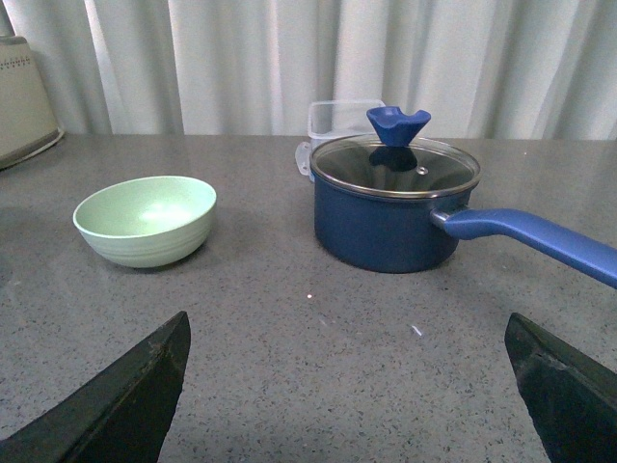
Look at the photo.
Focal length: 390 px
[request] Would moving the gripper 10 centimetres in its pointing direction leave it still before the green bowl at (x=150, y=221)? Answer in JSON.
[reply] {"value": true}
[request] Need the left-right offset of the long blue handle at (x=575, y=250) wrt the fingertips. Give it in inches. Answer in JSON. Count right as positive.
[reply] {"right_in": 6.3}
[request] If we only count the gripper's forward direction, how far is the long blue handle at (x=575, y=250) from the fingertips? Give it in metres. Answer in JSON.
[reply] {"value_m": 0.130}
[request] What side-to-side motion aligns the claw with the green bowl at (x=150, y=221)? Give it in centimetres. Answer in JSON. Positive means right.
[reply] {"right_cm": -19.1}
